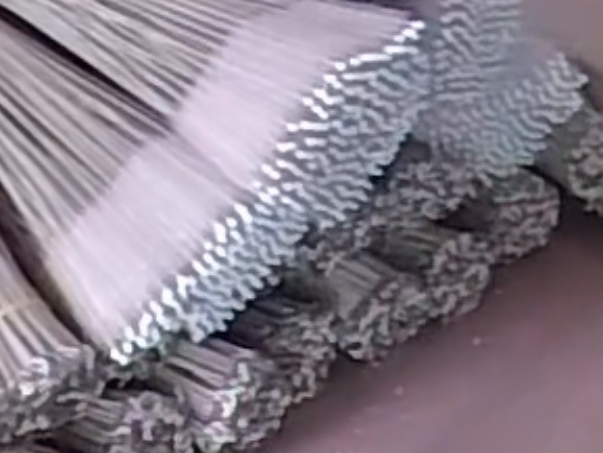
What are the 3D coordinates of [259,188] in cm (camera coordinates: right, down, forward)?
(-1.6, -1.4, 47.8)

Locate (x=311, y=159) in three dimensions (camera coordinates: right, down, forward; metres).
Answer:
(0.004, -0.026, 0.489)

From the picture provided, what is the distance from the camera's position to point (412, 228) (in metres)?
0.651

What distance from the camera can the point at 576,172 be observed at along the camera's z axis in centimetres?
68.2

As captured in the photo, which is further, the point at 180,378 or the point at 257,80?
the point at 180,378

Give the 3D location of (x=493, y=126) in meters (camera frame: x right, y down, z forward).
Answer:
(0.102, -0.053, 0.661)

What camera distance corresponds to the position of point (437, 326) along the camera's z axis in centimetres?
65.2

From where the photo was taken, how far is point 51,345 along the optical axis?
482 mm

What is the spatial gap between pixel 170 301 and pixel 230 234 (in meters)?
0.035

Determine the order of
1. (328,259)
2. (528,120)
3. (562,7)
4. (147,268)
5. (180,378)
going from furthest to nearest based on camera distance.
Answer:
(562,7)
(528,120)
(328,259)
(180,378)
(147,268)

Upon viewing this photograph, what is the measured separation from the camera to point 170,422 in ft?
1.693

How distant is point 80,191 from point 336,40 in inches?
4.74

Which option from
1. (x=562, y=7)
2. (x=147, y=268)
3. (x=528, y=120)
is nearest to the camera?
(x=147, y=268)

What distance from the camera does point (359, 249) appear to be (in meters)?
0.619

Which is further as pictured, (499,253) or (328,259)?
(499,253)

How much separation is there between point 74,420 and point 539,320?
0.831ft

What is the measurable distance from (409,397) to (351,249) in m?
0.081

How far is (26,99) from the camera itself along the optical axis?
53.2 centimetres

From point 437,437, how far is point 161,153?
17.7cm

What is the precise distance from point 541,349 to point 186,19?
23.9 cm

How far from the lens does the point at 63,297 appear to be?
50.6 cm

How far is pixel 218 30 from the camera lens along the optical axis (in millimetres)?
525
